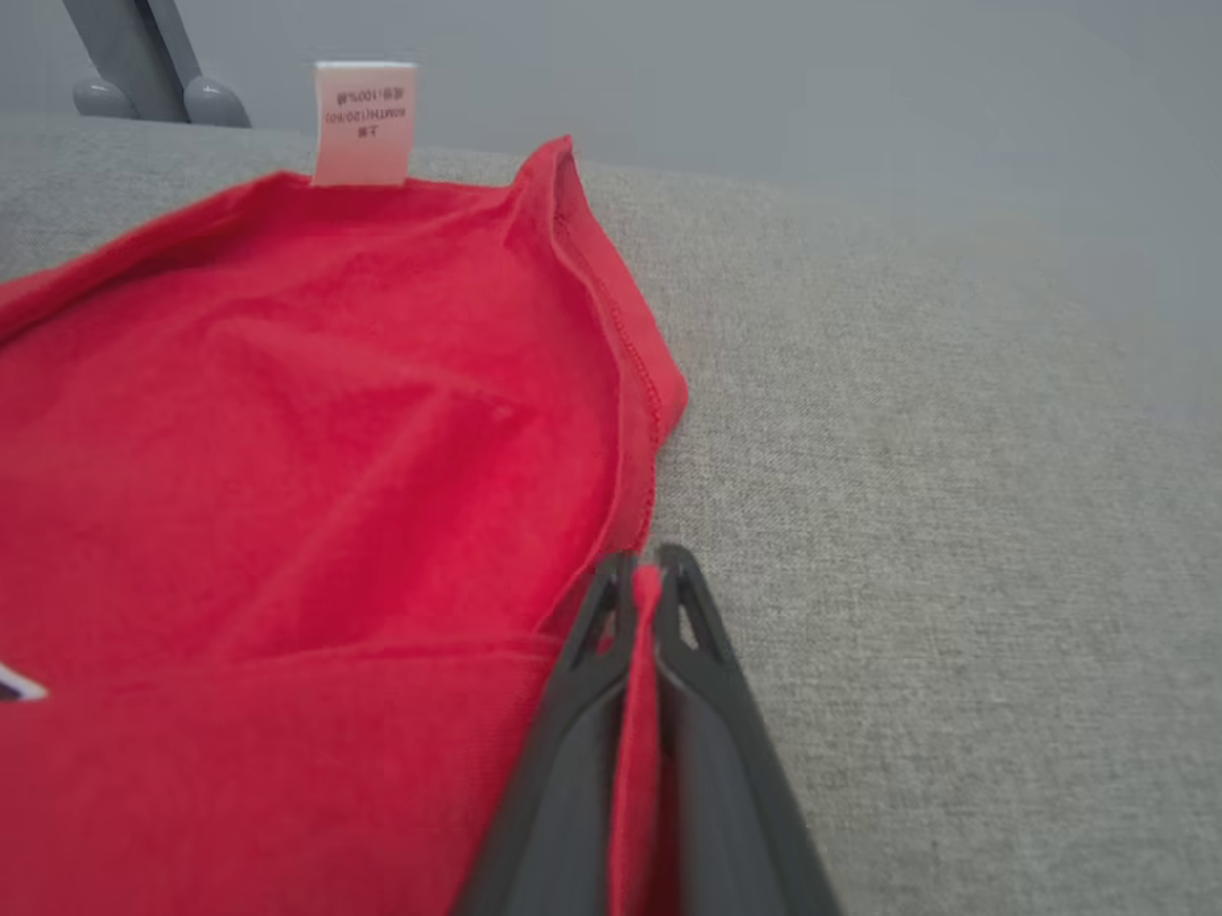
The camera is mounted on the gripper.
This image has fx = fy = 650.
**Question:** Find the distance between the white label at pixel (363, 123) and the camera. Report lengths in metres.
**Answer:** 0.151 m.

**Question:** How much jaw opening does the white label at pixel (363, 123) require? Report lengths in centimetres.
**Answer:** 2.2 cm.

